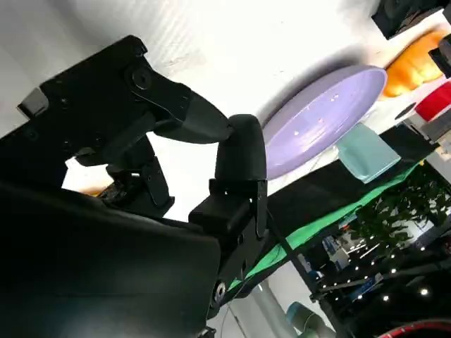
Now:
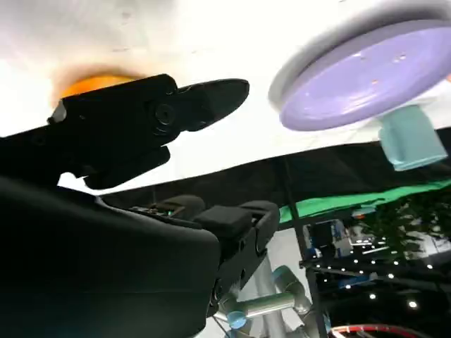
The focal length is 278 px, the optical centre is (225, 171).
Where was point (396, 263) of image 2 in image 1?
[393, 256]
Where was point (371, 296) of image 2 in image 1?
[384, 298]
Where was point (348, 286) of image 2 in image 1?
[360, 297]
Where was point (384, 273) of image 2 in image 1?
[387, 270]
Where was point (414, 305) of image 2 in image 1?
[426, 292]
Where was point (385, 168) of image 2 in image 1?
[352, 178]
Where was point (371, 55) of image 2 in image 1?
[311, 102]
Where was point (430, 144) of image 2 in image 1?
[382, 150]
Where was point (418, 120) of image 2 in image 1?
[366, 134]
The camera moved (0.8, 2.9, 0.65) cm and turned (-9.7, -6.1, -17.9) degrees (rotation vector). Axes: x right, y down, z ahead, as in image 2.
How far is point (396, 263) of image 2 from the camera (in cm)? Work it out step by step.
In image 1: (393, 256)
Lens distortion: small
With the camera's turn undone = (393, 256) rotated by (9.7, 6.1, 17.9) degrees = (397, 263)
Parallax in x = 397 − 396 = 1 px, too small to triangulate
Depth by eye ≈ 454.3 cm
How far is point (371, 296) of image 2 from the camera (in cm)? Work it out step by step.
In image 1: (384, 298)
Lens distortion: small
With the camera's turn undone = (384, 298) rotated by (9.7, 6.1, 17.9) degrees = (371, 296)
Parallax in x = 371 − 371 = 0 px, too small to triangulate
Depth by eye ≈ 469.4 cm
